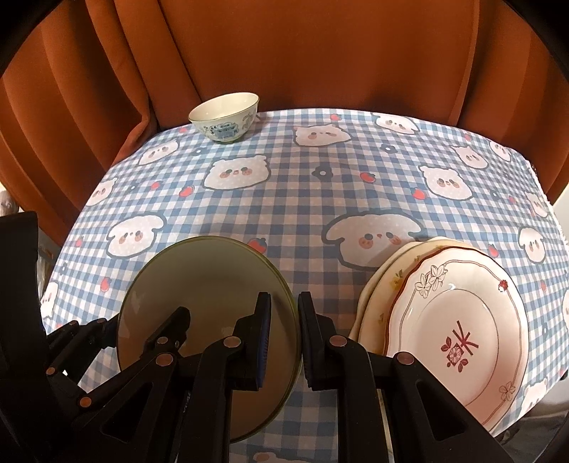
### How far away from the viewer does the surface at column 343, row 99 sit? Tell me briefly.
Estimated at 37.7 cm.

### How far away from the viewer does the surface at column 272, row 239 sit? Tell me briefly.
Estimated at 23.9 cm.

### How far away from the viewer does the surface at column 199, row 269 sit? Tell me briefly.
Estimated at 13.4 cm.

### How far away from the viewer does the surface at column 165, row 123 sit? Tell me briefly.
Estimated at 42.2 cm.

